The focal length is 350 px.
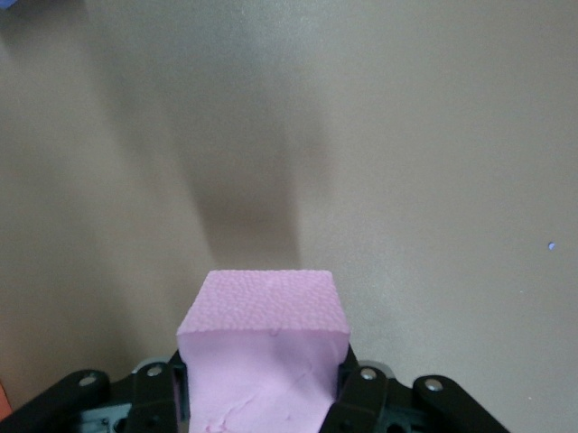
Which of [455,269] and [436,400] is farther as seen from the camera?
[455,269]

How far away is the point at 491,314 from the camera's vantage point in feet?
0.864

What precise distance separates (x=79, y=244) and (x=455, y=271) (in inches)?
11.06

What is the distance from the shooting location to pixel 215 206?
252 mm

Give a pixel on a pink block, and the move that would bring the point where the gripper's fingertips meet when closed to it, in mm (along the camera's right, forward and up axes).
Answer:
(264, 342), offset (1, -46, 21)

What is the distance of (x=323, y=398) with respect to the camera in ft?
0.405

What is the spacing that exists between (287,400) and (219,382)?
0.081 ft

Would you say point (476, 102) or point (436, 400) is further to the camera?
point (476, 102)

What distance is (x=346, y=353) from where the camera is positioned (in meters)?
0.127

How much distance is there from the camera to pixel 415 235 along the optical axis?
0.827 ft

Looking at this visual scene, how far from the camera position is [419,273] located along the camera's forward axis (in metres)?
0.258

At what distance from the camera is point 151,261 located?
262 millimetres

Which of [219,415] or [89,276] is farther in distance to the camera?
[89,276]

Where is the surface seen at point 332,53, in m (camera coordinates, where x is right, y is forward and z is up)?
(0.027, 0.228, 0.109)

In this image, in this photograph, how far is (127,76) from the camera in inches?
9.24

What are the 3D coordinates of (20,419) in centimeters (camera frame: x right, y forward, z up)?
(-7.0, 9.0, -5.2)

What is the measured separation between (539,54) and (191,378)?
0.899 feet

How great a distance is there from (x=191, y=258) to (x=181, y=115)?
0.103 meters
